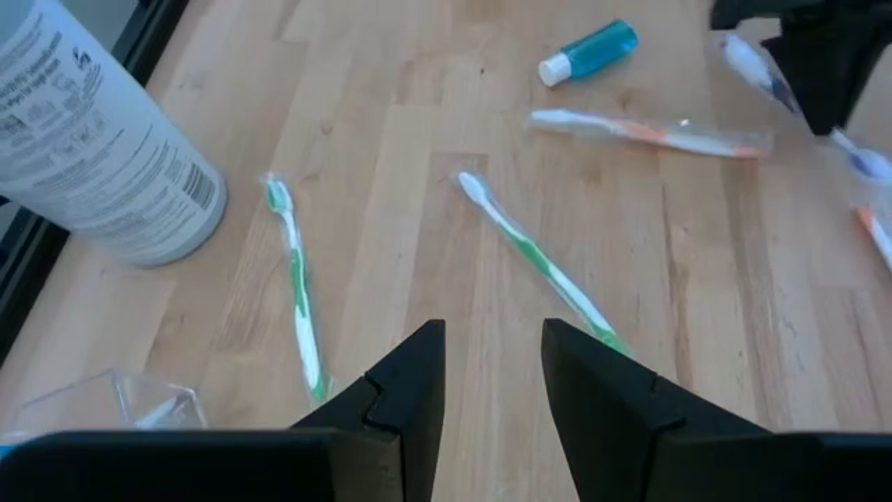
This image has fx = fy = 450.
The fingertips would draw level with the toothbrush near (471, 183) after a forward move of 25.7 centimeters.
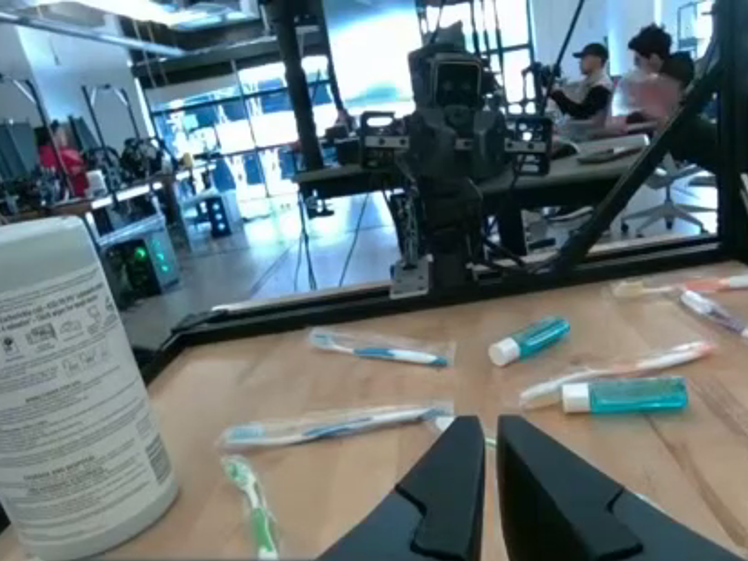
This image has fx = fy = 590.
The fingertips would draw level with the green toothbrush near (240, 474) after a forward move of 27.6 centimeters.
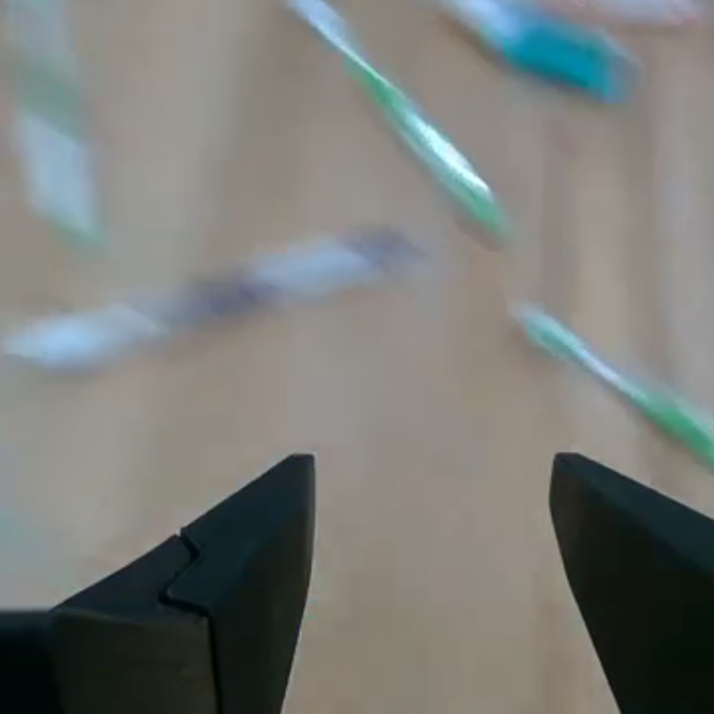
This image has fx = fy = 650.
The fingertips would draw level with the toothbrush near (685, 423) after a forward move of 18.8 centimeters.
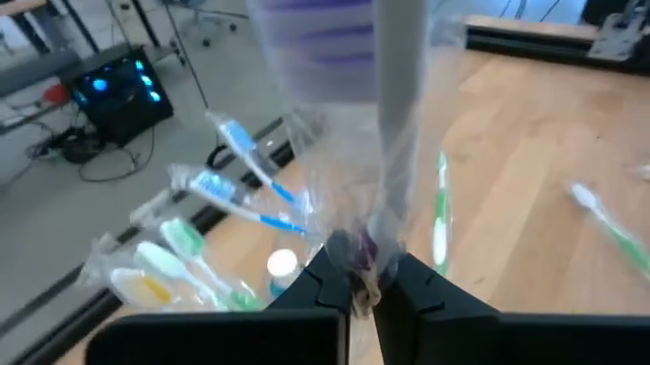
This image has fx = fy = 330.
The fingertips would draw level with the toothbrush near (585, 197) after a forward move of 23.2 centimeters.
